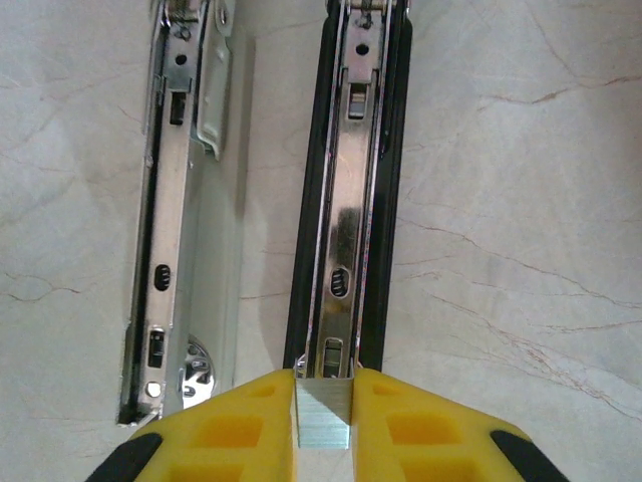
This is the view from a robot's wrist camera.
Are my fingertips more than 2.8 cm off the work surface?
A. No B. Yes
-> B
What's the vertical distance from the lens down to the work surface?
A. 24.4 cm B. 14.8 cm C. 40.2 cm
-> B
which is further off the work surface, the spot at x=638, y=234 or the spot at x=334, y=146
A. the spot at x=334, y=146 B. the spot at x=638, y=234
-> A
